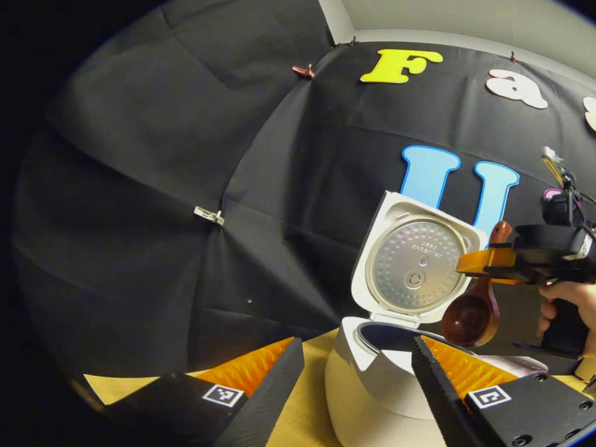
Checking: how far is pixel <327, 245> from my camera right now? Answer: 26.3 inches
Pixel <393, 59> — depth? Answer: 27.4 inches
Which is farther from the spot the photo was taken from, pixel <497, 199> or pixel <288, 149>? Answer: Pixel <288, 149>
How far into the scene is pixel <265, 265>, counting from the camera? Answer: 28.0 inches
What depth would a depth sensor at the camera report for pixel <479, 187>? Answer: 17.7 inches
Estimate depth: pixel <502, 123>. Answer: 17.0 inches
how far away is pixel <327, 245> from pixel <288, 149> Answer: 15.3 inches
